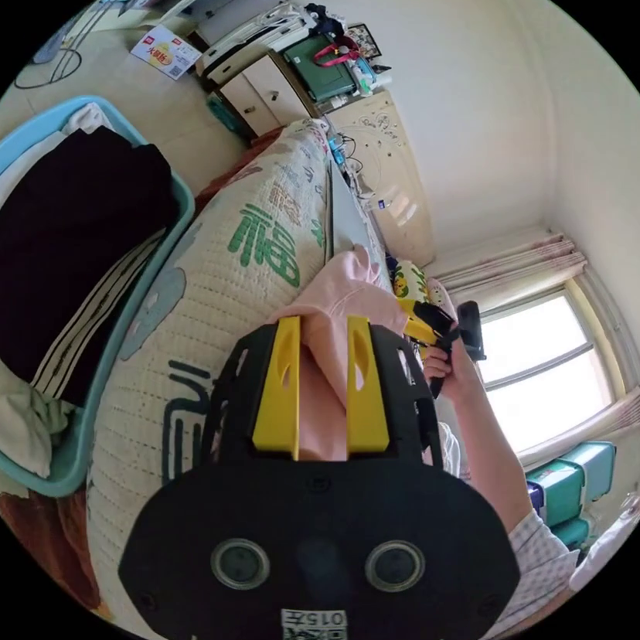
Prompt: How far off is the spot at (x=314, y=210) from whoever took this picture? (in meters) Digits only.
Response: 0.423

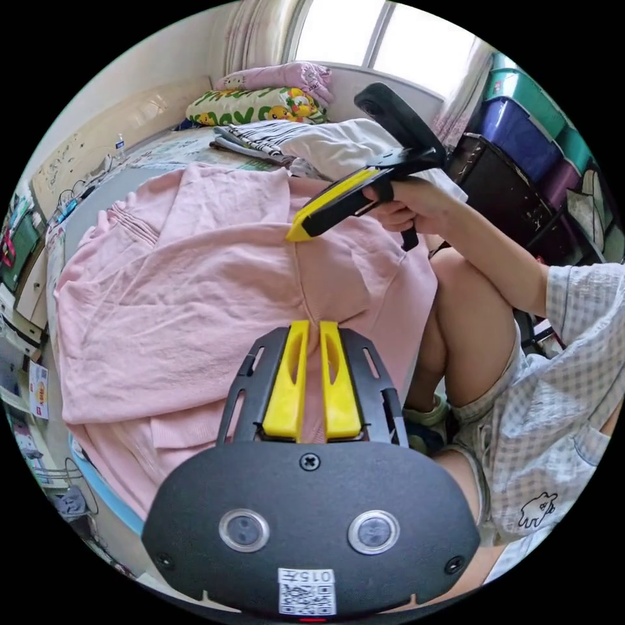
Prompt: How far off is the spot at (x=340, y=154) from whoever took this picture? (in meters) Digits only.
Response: 0.285

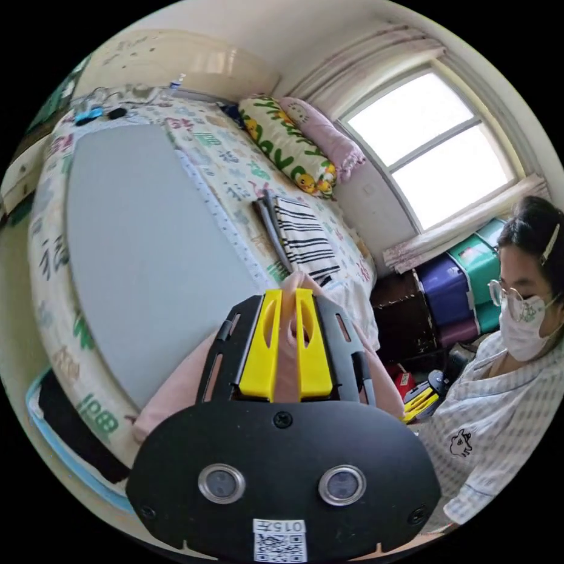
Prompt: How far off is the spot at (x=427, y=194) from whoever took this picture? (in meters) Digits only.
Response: 1.226

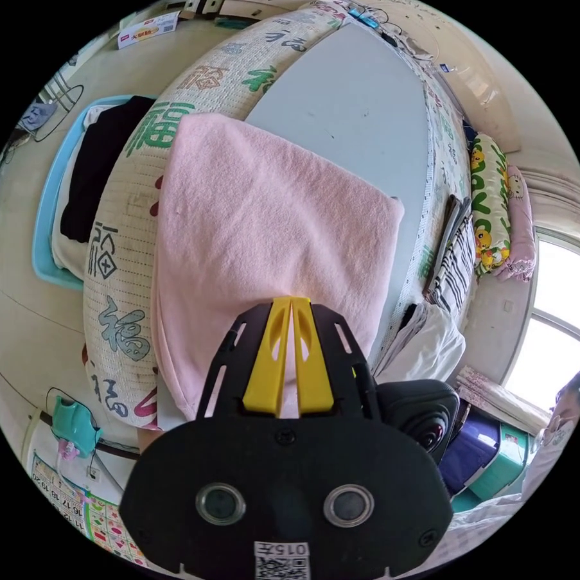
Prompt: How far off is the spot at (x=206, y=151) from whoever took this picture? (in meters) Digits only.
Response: 0.125

